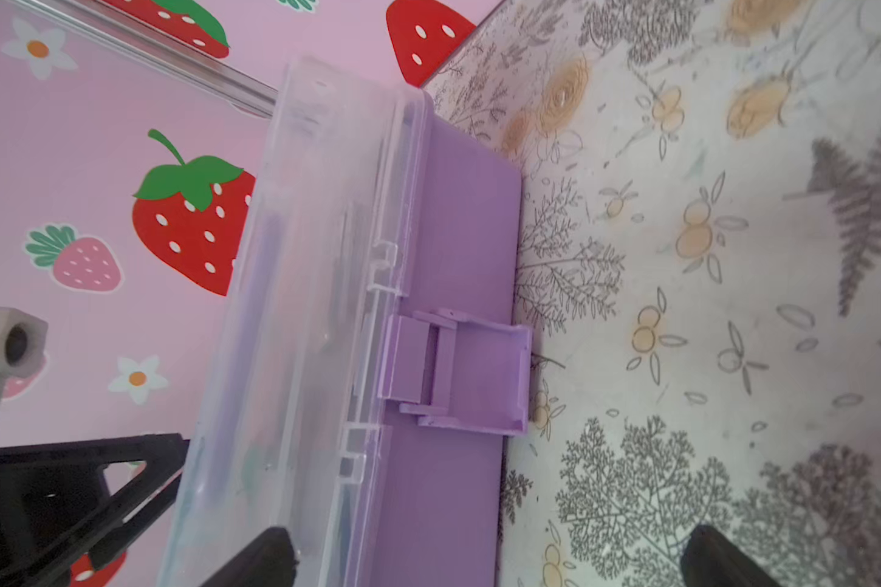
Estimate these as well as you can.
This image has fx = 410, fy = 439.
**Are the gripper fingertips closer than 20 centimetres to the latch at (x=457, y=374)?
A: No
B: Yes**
B

